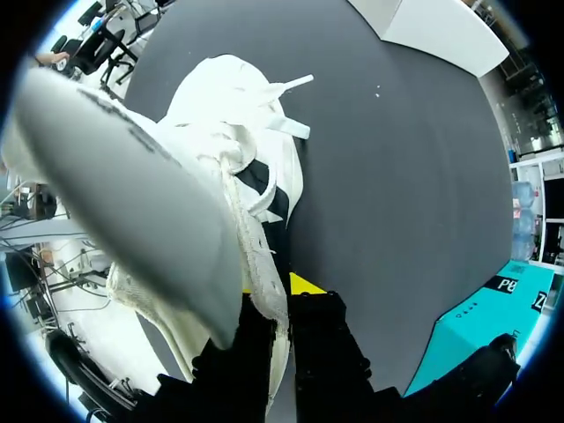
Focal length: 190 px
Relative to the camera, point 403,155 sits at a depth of 15.9 cm.
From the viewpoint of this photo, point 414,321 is 15.5 cm away.
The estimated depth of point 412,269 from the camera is 15.6 cm.
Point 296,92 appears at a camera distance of 16.4 cm.
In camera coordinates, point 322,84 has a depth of 16.3 cm.
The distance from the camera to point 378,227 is 15.9 cm.
